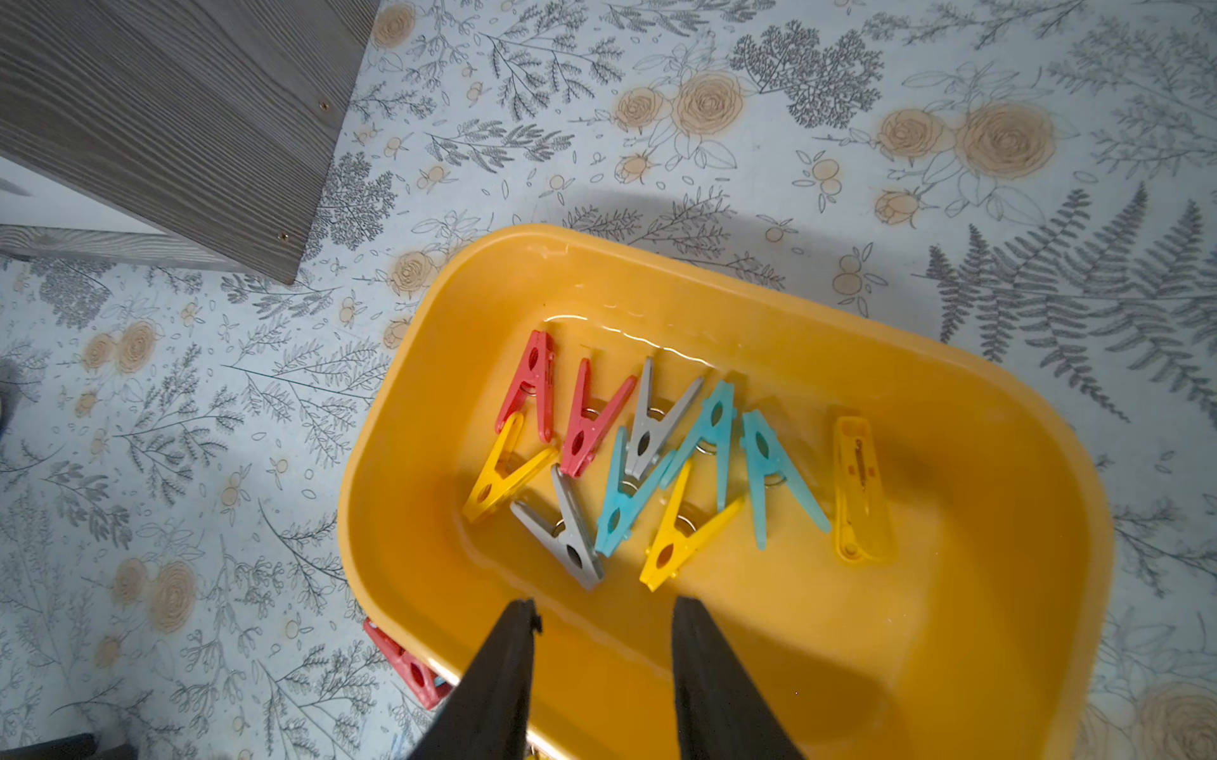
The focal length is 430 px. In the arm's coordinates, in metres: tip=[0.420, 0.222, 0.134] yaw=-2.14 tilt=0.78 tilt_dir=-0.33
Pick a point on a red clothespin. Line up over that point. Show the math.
Red clothespin: pixel (585, 431)
Where the gripper would land: (656, 569)
Error right in the image ≈ -0.034 m
Error up in the image ≈ 0.059 m
Image right, in the arm's axes = (cos(yaw), sin(yaw)) = (cos(-2.14), sin(-2.14)) = (-0.539, -0.842)
Image up, in the arm's axes = (-sin(yaw), cos(yaw)) = (0.842, -0.539)
Move = error right · image right + error up · image up = -0.034 · (-0.539, -0.842) + 0.059 · (0.842, -0.539) = (0.068, -0.003) m
Goal = tip + move = (0.420, 0.222) + (0.068, -0.003) = (0.488, 0.219) m
Length of the move = √(0.068² + (-0.003)²) = 0.068 m
Lined up before the move (within 0.02 m)? 0.068 ≥ 0.02, so no
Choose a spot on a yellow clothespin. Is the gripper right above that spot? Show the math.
Yellow clothespin: pixel (678, 544)
Where the gripper would land: (656, 569)
Error right in the image ≈ 0.010 m
Error up in the image ≈ 0.010 m
Image right, in the arm's axes = (cos(yaw), sin(yaw)) = (cos(-2.14), sin(-2.14)) = (-0.539, -0.842)
Image up, in the arm's axes = (-sin(yaw), cos(yaw)) = (0.842, -0.539)
Move = error right · image right + error up · image up = 0.010 · (-0.539, -0.842) + 0.010 · (0.842, -0.539) = (0.003, -0.014) m
Goal = tip + move = (0.420, 0.222) + (0.003, -0.014) = (0.423, 0.208) m
Length of the move = √(0.003² + (-0.014)²) = 0.014 m
Lined up (within 0.02 m)? 0.014 < 0.02, so yes
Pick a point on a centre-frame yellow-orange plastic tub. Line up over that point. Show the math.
Centre-frame yellow-orange plastic tub: pixel (927, 655)
Where the gripper would land: (656, 569)
Error right in the image ≈ 0.102 m
Error up in the image ≈ -0.025 m
Image right, in the arm's axes = (cos(yaw), sin(yaw)) = (cos(-2.14), sin(-2.14)) = (-0.539, -0.842)
Image up, in the arm's axes = (-sin(yaw), cos(yaw)) = (0.842, -0.539)
Move = error right · image right + error up · image up = 0.102 · (-0.539, -0.842) + (-0.025) · (0.842, -0.539) = (-0.076, -0.072) m
Goal = tip + move = (0.420, 0.222) + (-0.076, -0.072) = (0.344, 0.150) m
Length of the move = √((-0.076)² + (-0.072)²) = 0.105 m
Lined up before the move (within 0.02 m)? 0.105 ≥ 0.02, so no
